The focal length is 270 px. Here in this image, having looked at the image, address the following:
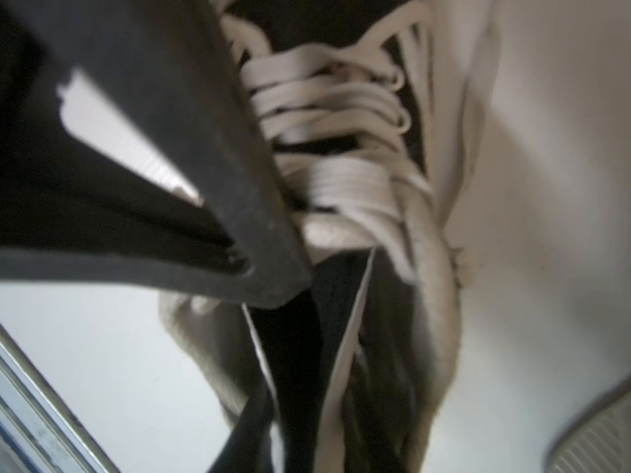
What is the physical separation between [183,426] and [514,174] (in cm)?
25.2

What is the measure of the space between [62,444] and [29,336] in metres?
0.087

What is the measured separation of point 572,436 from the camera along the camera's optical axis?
0.504ft

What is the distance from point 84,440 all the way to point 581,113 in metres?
0.372

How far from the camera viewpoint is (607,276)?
14.0 cm

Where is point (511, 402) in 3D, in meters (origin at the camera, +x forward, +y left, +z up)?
(0.157, -0.108, -0.086)

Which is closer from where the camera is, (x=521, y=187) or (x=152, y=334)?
(x=521, y=187)

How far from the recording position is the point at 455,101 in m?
0.133

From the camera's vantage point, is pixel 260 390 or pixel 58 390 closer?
pixel 260 390

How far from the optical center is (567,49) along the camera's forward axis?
0.413 feet

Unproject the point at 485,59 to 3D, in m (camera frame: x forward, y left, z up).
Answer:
(0.128, -0.079, 0.077)

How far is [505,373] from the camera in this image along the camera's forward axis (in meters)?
0.154

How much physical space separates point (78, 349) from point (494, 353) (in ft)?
0.902

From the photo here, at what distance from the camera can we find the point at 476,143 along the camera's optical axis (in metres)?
0.136

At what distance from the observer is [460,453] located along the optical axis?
165 millimetres

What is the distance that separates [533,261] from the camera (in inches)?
5.62

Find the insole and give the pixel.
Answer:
[296,327]

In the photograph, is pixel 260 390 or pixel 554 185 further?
pixel 554 185
